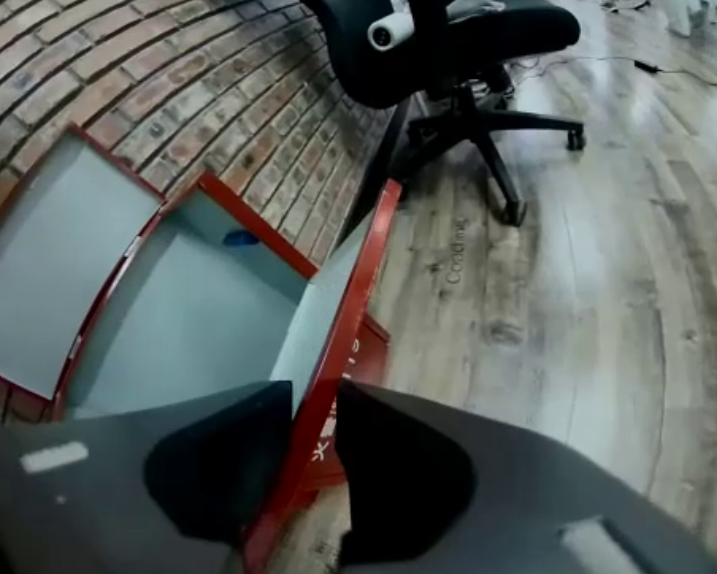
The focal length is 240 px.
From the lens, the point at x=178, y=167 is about 0.315 metres away.
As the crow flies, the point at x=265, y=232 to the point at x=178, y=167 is 0.254 metres.
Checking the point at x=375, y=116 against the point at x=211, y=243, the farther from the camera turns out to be the point at x=375, y=116.
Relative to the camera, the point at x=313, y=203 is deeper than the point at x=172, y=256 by 0.309 metres.
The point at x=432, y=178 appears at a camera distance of 0.785 metres.
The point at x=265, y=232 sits 0.264 metres from the camera.
